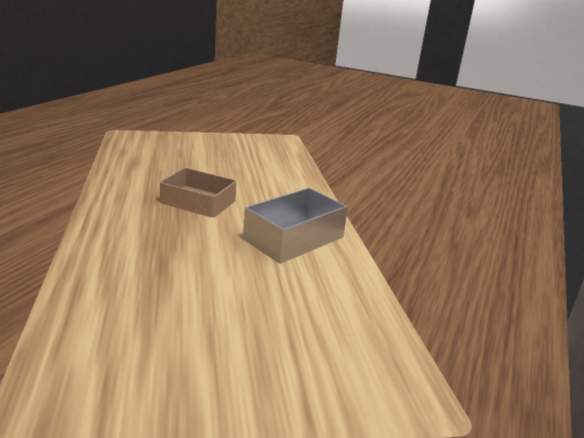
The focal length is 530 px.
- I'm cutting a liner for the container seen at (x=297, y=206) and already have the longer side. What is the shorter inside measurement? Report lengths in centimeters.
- About 5 centimetres
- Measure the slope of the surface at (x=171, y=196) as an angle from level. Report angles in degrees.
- About 90 deg
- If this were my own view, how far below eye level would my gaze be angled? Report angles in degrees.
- About 27 deg
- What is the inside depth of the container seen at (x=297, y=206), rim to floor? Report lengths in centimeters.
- About 3 centimetres
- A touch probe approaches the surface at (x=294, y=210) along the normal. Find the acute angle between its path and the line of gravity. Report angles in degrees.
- About 90 deg
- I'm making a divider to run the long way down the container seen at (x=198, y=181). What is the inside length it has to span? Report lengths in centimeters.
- About 6 centimetres
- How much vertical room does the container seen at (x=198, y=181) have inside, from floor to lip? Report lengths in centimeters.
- About 2 centimetres
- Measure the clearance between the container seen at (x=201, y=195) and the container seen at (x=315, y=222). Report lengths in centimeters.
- About 5 centimetres
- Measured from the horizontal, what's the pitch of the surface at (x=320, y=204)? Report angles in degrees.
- About 90 deg
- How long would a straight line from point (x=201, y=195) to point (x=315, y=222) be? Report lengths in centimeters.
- About 12 centimetres
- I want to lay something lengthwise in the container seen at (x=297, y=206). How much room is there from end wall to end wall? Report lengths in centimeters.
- About 8 centimetres
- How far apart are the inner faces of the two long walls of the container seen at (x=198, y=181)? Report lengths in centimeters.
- About 5 centimetres
